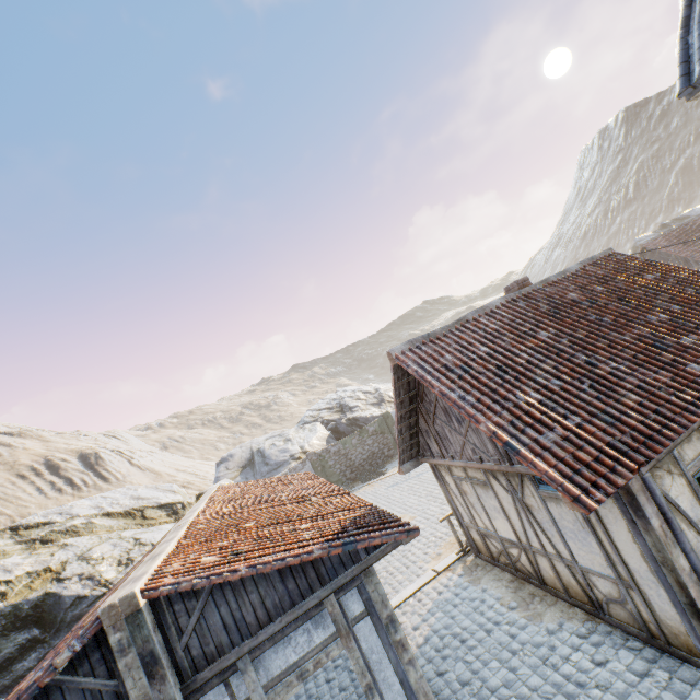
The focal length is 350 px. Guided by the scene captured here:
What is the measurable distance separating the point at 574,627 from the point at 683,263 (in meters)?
27.0

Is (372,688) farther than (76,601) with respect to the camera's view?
No

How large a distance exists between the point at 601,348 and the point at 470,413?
3175 mm

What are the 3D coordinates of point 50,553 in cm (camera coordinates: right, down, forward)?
(-1281, 874, 1499)

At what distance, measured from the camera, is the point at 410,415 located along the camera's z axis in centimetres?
889

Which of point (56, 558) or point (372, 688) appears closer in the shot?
point (372, 688)

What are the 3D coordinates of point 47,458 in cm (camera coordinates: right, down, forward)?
(-3562, 1282, 4122)

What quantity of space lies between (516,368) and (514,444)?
1876mm

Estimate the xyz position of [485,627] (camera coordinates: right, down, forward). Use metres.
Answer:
(2.84, 5.82, 7.35)

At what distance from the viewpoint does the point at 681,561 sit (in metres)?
4.67

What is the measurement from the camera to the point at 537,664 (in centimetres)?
607

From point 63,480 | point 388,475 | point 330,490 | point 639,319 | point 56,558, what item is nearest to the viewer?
point 639,319

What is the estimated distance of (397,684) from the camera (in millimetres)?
5395

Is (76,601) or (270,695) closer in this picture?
(270,695)

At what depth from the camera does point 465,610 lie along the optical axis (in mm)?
8047

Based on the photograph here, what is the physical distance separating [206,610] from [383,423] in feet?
72.7

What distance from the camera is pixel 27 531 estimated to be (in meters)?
16.6

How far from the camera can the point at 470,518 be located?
927 cm

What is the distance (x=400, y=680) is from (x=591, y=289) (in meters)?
8.92

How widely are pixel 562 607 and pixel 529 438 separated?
431 centimetres

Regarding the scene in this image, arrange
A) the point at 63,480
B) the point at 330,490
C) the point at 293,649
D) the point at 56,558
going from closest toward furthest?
the point at 293,649, the point at 330,490, the point at 56,558, the point at 63,480

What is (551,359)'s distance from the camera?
6.72m

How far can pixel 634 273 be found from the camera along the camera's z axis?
8930mm
